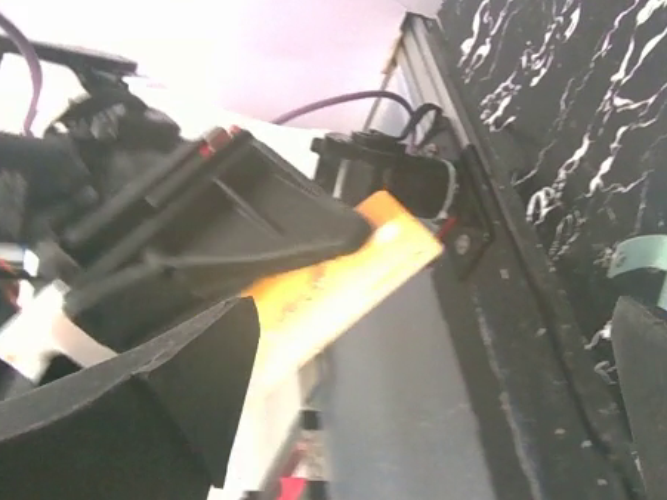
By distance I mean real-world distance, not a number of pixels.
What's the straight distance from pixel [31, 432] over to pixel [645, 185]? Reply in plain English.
It comes to 397 mm.

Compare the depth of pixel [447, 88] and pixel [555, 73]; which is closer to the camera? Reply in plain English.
Pixel [555, 73] is nearer.

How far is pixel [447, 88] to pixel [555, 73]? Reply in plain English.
Straight line: 211 mm.

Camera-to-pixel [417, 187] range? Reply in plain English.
616 mm or so.

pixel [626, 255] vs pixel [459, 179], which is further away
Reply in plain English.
Pixel [459, 179] is deeper.

